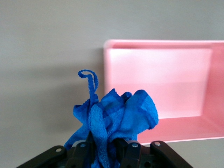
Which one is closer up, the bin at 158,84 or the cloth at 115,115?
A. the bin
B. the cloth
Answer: B
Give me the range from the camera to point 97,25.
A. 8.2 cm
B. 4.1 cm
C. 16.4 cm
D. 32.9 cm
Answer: D
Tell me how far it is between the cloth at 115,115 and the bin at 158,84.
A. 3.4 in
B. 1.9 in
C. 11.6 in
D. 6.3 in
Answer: C
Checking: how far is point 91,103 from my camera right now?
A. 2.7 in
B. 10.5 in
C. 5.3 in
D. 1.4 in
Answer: C
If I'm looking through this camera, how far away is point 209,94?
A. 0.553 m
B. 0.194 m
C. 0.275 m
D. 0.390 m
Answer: D
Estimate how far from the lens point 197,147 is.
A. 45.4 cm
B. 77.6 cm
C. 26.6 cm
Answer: A
